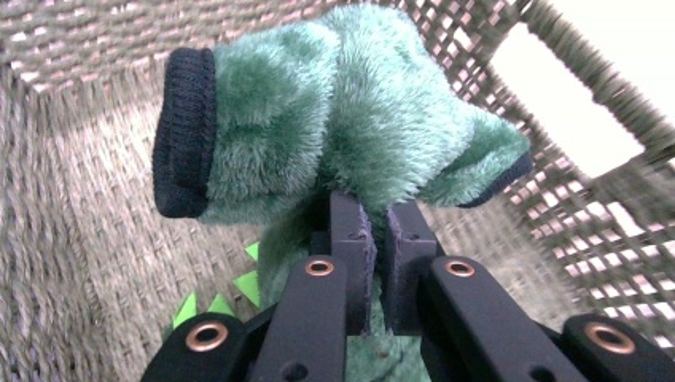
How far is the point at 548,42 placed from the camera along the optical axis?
15.2cm

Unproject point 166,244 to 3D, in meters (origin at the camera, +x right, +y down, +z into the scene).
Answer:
(-0.106, 0.033, 0.214)

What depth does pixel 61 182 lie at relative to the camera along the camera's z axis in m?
0.22

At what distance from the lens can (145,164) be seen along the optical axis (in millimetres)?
233

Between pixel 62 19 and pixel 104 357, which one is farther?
pixel 62 19

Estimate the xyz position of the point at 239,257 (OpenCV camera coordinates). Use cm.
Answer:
(-6.1, 4.1, 21.3)

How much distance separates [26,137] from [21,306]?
0.12 m

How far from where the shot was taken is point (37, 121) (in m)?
0.23

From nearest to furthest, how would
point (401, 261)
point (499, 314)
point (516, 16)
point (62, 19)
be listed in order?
point (499, 314), point (401, 261), point (516, 16), point (62, 19)

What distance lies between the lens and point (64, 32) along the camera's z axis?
219mm

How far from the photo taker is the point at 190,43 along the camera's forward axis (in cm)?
26.5

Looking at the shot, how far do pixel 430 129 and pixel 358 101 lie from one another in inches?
0.80

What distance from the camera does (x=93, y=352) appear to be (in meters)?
0.18

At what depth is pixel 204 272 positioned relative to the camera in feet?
0.68

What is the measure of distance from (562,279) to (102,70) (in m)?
0.35

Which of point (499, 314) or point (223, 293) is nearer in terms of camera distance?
point (499, 314)

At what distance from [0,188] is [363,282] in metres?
0.19
